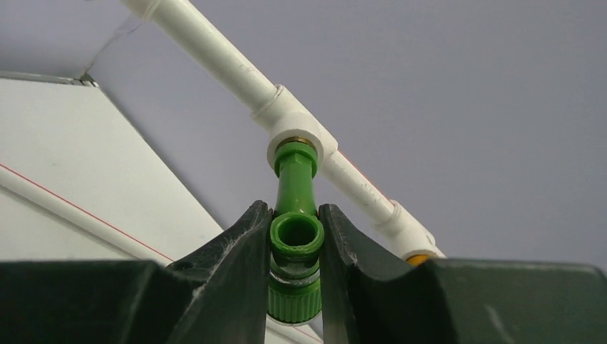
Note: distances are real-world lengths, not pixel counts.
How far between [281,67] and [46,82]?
48.2cm

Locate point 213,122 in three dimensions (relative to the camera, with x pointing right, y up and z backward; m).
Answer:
(-0.203, 0.112, -0.720)

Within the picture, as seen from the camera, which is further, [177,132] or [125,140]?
[177,132]

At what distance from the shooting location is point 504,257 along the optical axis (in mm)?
634

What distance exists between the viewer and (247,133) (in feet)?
2.320

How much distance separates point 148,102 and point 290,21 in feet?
1.288

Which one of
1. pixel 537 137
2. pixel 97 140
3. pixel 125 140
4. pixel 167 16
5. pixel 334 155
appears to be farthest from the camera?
pixel 125 140

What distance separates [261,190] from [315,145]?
0.539 metres

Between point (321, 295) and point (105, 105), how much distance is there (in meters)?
0.782

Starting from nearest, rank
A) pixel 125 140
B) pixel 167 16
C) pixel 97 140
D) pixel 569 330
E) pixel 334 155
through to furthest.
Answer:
pixel 569 330, pixel 167 16, pixel 334 155, pixel 97 140, pixel 125 140

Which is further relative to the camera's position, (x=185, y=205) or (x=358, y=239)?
(x=185, y=205)

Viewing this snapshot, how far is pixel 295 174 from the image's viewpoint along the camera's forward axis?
0.541 feet

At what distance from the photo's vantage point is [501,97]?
0.577 metres

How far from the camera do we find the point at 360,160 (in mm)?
665

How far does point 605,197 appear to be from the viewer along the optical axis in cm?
57.5

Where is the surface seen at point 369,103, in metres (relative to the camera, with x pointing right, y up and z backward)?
(0.142, 0.138, -0.639)

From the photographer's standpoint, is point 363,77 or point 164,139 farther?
point 164,139

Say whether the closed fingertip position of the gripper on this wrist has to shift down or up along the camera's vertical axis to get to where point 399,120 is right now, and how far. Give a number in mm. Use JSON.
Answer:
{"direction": "up", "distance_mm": 120}

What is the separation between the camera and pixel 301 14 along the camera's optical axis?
0.631 m

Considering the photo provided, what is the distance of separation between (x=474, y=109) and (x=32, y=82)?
0.864 meters

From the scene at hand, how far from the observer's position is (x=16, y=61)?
0.611 metres

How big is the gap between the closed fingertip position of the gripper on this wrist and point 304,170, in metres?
0.028

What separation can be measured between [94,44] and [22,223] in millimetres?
491

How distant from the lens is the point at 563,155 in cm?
57.3

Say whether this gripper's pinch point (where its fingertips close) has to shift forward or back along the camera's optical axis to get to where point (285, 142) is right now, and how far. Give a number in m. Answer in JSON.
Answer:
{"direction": "forward", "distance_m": 0.046}

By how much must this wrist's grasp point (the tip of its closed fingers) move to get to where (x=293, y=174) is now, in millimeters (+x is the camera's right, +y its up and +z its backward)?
(-1, 16, -15)

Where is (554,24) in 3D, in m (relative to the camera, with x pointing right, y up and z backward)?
(0.439, 0.254, -0.530)
